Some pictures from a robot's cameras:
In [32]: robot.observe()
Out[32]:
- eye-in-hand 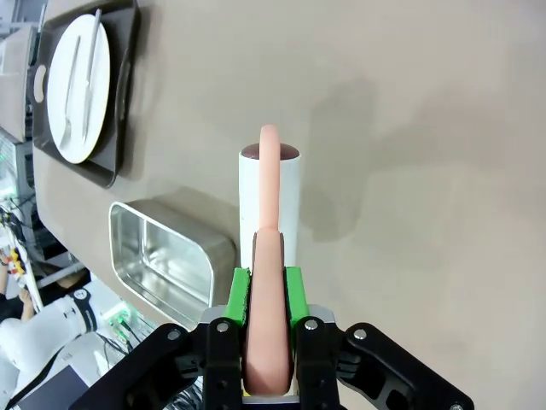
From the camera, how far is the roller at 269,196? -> Approx. 16.5 centimetres
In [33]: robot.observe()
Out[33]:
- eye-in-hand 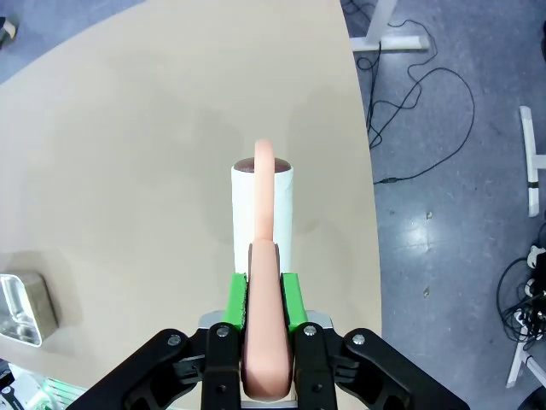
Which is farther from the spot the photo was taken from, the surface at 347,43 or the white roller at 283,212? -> The surface at 347,43
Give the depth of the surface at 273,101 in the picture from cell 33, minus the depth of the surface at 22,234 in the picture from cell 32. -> -105.3 centimetres
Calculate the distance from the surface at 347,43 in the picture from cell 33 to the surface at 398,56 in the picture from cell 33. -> Approx. 100.8 centimetres
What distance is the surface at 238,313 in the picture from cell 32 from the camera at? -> Approx. 11.2 centimetres
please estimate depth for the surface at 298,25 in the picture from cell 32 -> Approx. 25.0 centimetres
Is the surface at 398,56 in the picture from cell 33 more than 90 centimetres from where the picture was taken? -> Yep
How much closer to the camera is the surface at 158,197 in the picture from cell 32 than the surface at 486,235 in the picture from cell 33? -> 73.3 centimetres
